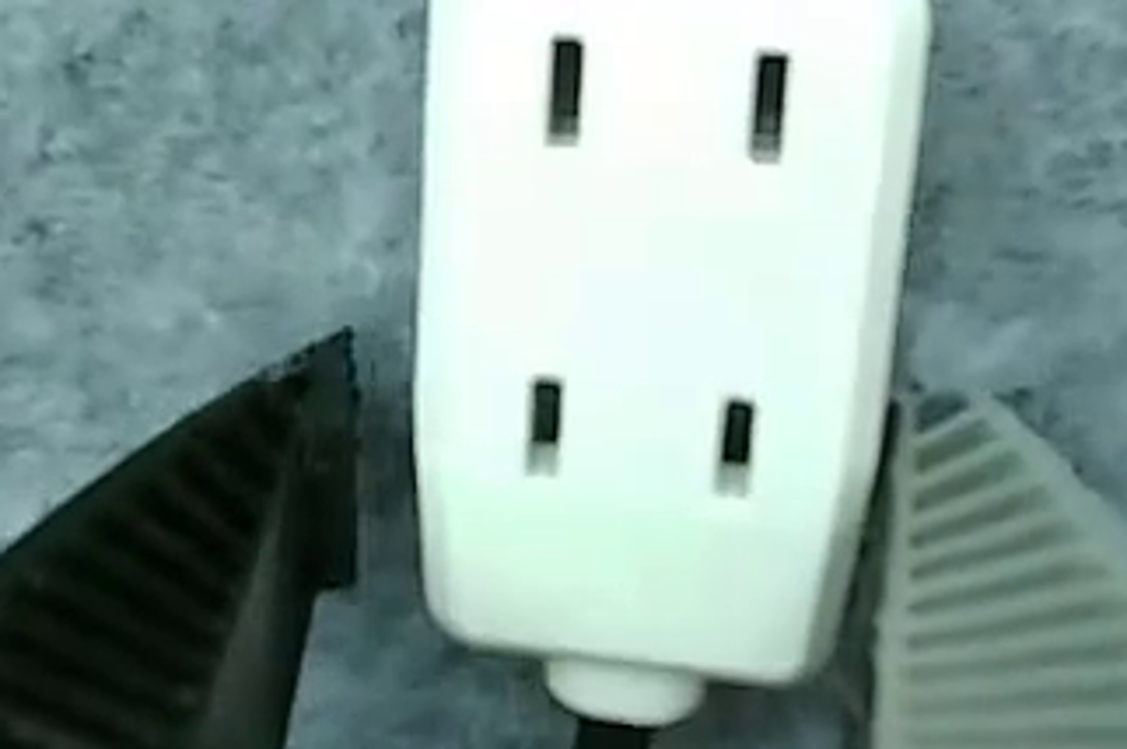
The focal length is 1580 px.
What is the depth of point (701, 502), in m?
0.106
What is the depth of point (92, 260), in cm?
12.0
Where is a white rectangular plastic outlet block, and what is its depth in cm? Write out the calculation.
Pixel: (670, 103)
Opposite edges: (420, 303), (895, 331)
Size in pixels = √((895 - 420)² + (331 - 303)²) = 476 px
True size ≈ 3.1 cm
Distance = focal length · true size / size in pixels = 1580 · 3.1 / 476 = 10.3 cm
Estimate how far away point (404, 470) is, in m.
0.124
